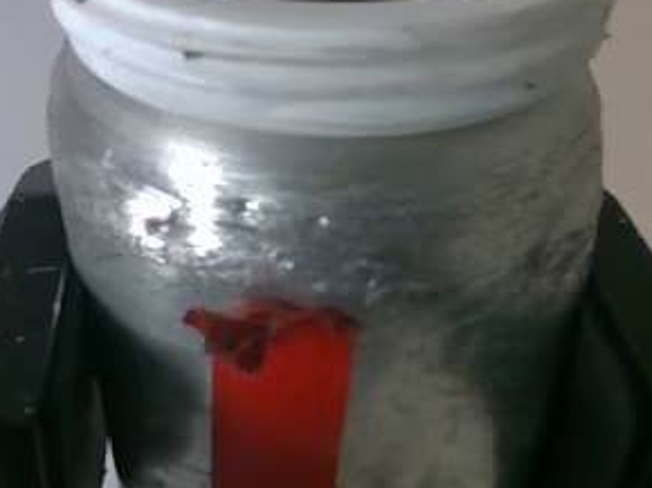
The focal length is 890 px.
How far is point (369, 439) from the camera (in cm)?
6.3
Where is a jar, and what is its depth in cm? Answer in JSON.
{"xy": [327, 102], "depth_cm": 5.4}
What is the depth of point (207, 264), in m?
0.059
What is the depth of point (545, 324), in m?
0.064
